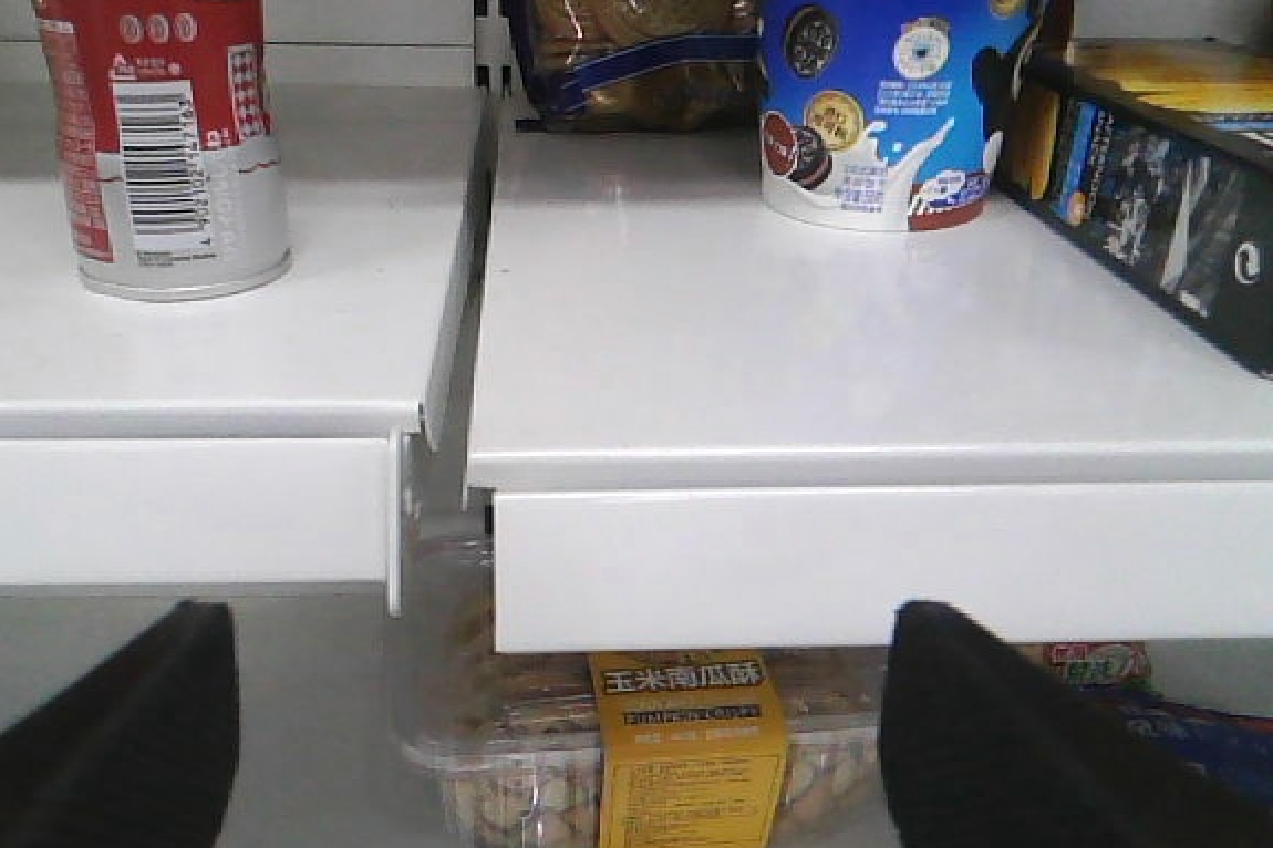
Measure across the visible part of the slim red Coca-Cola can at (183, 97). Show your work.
Physical size ≈ 4.7 cm
Endpoints: (58, 110), (265, 89)
Size in the image = √((265 - 58)² + (110 - 89)²) = 208 px
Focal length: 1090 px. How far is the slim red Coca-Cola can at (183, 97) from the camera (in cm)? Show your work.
Distance = focal length × physical size / size in the image = 1090 × 4.7 / 208 = 24.6 cm
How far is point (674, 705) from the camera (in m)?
0.44
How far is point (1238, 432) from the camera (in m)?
0.20
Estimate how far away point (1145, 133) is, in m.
0.27
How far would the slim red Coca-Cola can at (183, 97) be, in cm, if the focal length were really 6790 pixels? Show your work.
Distance = focal length × physical size / size in the image = 6790 × 4.7 / 208 = 153.4 cm
